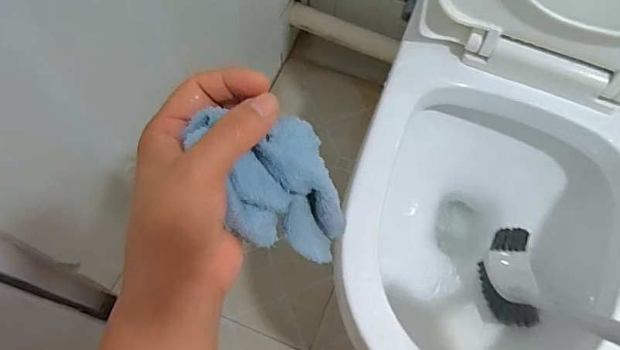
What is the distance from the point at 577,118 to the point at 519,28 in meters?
0.130

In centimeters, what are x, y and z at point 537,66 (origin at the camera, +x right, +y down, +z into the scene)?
(27.3, -12.9, 53.4)

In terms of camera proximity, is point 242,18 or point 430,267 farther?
point 242,18

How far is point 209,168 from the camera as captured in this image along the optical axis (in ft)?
0.702

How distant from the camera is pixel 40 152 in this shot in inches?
18.98

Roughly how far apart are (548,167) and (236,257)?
1.858 ft

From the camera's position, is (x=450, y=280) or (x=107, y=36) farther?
(x=450, y=280)

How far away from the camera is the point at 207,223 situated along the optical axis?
0.717 feet

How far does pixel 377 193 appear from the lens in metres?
0.477

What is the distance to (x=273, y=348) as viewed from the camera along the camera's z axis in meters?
0.758

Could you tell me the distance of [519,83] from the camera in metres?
0.554

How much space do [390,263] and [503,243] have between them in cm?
14.2

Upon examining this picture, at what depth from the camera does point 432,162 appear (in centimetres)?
66.9

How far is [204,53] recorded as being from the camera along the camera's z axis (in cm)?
68.7

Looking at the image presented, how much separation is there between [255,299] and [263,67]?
18.27 inches

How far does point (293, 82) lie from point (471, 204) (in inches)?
19.77

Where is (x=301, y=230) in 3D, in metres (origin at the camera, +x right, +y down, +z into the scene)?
(-0.005, 0.035, 0.280)

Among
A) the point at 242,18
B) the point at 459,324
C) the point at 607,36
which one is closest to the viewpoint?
the point at 607,36

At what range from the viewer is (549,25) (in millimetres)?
494

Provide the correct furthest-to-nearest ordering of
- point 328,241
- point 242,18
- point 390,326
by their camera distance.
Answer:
point 242,18 → point 390,326 → point 328,241

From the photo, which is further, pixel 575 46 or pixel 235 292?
pixel 235 292

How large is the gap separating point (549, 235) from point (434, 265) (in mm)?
163

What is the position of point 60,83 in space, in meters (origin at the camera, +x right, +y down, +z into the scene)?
(-0.261, -0.096, 0.467)
